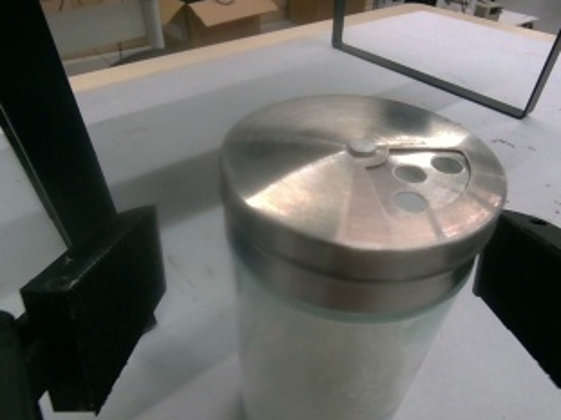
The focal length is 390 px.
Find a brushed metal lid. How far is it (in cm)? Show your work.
Location: (364, 187)
Edge pixels: (223, 189), (505, 189)
Size in the image = 505 - 223 = 282 px
Physical size ~ 4.3 cm
Distance = focal length * physical size / size in the image = 390 * 4.3 / 282 = 5.9 cm
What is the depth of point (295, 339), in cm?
6.0
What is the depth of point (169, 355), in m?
0.147
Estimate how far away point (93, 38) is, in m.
1.506
